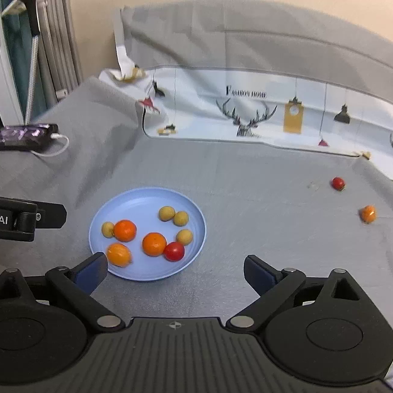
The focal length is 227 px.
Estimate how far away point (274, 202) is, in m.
0.44
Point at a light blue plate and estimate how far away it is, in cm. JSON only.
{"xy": [148, 197], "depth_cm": 44.0}
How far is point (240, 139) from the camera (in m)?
0.60
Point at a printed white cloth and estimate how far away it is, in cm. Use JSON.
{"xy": [284, 115], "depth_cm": 60.5}
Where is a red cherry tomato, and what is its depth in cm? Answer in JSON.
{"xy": [174, 251], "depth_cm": 33.7}
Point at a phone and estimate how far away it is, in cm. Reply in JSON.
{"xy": [24, 137], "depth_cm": 33.7}
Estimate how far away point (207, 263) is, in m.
0.35
